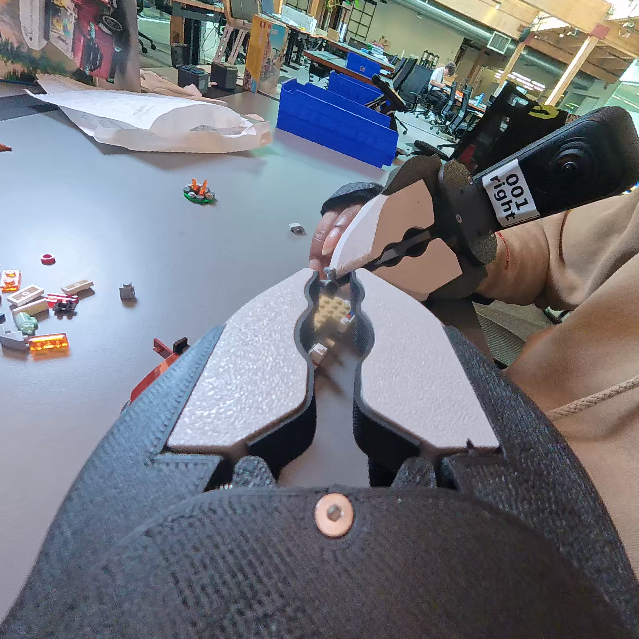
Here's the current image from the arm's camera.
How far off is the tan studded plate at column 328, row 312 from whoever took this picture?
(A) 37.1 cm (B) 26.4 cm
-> B
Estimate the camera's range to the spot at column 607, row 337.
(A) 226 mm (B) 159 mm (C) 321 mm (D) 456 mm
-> A
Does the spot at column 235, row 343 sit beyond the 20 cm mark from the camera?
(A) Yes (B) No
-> B
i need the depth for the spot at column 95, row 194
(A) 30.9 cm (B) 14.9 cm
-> A
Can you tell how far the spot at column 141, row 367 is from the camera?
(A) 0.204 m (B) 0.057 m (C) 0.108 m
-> A
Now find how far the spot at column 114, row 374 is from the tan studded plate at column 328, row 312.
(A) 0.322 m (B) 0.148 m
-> B
